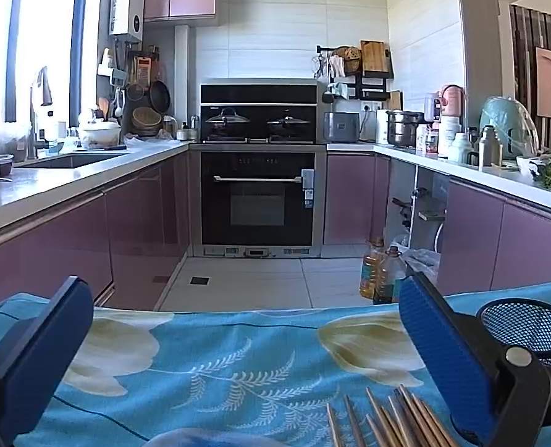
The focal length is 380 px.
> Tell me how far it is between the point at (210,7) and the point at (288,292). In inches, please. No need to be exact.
81 inches or so.
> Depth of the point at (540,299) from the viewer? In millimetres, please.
430 millimetres, roughly.
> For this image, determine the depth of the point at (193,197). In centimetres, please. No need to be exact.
It's roughly 250 centimetres from the lens.
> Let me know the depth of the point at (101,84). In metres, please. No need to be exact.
Approximately 2.12 metres.
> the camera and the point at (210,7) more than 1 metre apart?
yes
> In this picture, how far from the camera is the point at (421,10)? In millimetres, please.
About 2105 millimetres from the camera.
